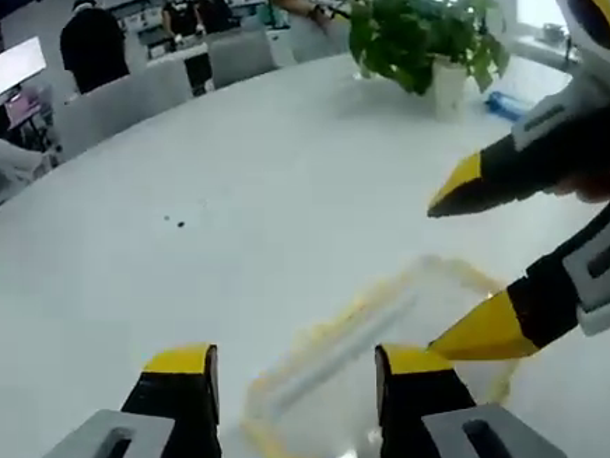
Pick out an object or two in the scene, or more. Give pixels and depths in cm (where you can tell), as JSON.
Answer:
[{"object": "white table", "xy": [217, 221], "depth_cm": 37.7}, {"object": "chairs", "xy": [132, 101], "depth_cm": 73.7}, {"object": "potted plant", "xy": [427, 32], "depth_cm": 42.4}, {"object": "clear container", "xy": [364, 376]}]

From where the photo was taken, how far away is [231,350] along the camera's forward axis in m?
0.244

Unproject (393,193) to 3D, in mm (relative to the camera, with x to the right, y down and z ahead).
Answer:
(118, -45, 379)

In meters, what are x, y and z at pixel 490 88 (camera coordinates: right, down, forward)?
(0.553, -0.398, 0.677)

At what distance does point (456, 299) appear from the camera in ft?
0.833

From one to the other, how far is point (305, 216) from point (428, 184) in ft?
0.589

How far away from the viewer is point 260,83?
2.897 feet

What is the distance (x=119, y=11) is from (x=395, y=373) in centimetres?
471.5

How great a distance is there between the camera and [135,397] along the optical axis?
0.219 feet

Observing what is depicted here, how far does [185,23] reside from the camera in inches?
112.44

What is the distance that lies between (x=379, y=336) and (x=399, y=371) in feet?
0.532

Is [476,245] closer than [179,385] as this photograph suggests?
No

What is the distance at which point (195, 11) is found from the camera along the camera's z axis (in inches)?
111.91

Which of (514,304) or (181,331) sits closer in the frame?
(514,304)

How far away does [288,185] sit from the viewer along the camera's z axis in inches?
16.46

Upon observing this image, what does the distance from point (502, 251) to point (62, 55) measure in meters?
2.386

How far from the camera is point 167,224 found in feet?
1.261

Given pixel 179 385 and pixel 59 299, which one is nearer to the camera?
pixel 179 385
